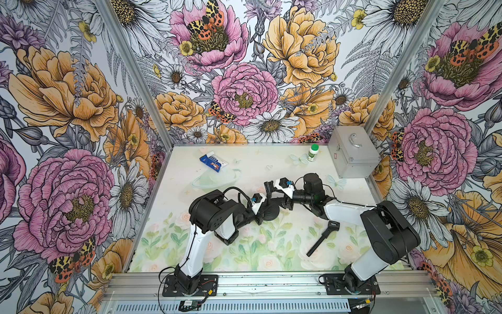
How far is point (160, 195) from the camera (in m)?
1.027
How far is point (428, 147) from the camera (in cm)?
77.6
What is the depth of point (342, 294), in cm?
73.5
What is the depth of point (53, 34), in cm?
55.3
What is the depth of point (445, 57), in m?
0.703
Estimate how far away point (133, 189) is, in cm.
91.3
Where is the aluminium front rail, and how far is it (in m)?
(129, 284), 0.787 m
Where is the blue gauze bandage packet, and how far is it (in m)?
(216, 163), 1.097 m
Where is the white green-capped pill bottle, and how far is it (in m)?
(313, 150), 1.096 m
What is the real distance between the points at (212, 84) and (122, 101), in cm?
39.5
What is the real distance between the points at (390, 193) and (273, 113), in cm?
72.8
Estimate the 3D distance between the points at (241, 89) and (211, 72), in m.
0.160
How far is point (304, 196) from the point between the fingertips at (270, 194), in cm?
15.3
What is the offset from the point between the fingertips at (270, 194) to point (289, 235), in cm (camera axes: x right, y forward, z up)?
8.5, 2.2, -18.3
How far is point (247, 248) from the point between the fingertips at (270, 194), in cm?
24.8
